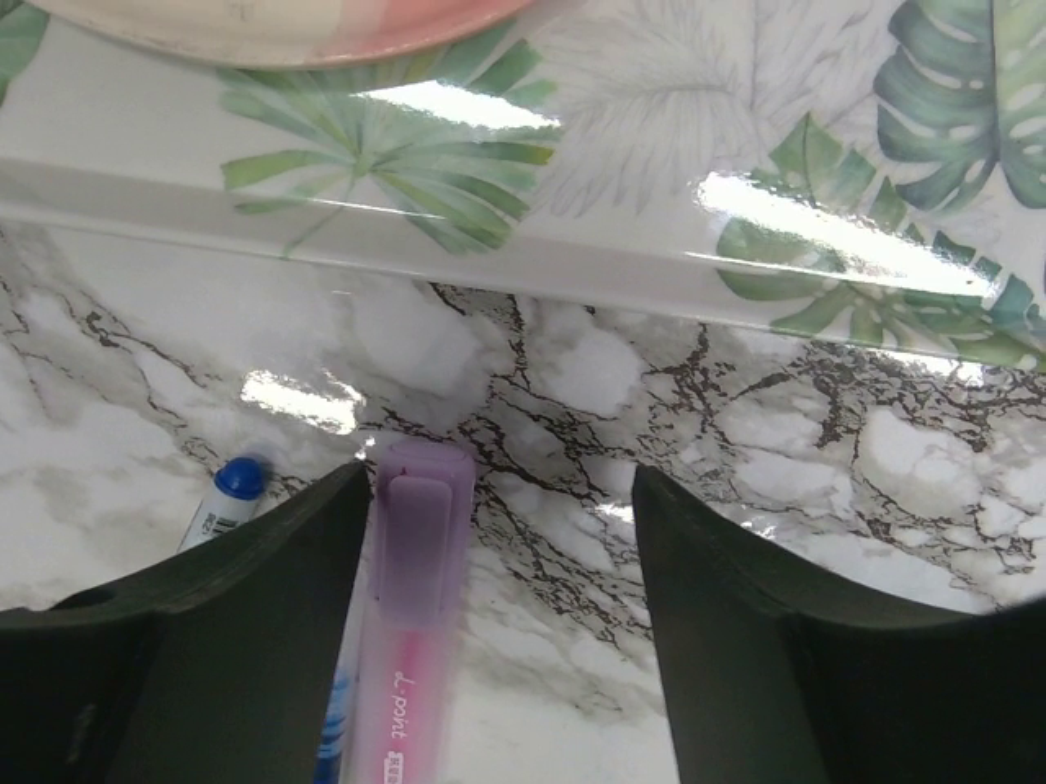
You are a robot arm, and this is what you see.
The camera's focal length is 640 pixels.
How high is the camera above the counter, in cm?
The camera is at 15.3 cm.
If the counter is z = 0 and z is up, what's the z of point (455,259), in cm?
It's 1.7 cm up.
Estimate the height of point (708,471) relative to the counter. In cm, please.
It's 0.0 cm up.
